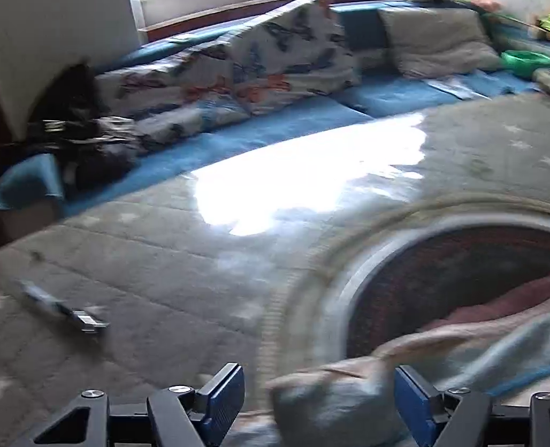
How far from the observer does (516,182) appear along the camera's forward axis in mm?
318

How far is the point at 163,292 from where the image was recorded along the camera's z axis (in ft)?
0.92

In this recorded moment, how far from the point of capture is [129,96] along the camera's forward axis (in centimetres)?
157.3

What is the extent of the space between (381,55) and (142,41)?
1.19m

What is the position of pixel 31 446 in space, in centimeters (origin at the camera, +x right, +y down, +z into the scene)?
(-5.3, 4.3, 6.2)

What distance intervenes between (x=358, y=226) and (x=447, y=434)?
23.6 cm

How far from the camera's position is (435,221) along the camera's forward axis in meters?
0.29

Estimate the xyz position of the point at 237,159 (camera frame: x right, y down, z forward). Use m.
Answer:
(-0.043, -0.073, 0.449)

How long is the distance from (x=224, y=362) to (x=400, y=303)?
113 millimetres

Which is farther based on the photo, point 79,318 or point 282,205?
point 282,205

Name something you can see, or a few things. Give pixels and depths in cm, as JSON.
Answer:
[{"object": "grey quilted mat", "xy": [157, 275], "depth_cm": 29.9}]

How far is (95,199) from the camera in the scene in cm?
120.8

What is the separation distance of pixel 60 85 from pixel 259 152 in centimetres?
151.1

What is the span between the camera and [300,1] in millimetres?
1657

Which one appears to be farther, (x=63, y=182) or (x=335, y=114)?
(x=335, y=114)

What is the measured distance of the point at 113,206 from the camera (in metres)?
0.42

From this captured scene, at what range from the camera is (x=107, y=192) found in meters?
1.23

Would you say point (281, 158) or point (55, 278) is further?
point (281, 158)
